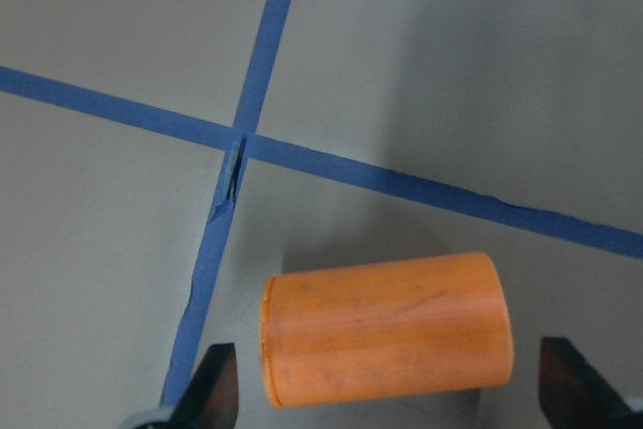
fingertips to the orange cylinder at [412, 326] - 12 mm
